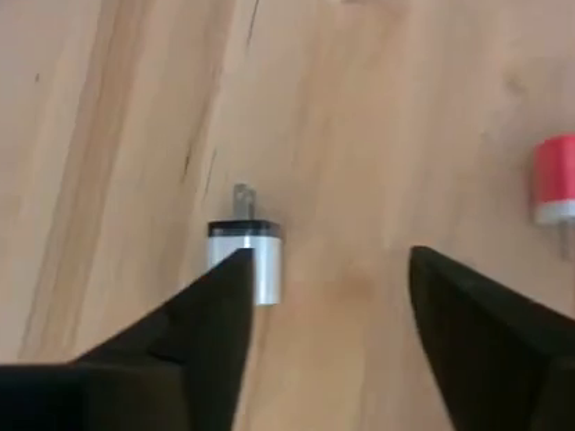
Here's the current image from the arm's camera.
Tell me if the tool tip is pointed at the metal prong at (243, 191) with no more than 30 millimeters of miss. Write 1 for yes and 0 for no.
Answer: 0
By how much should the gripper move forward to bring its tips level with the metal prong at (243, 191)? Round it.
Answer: Roughly 11 centimeters.
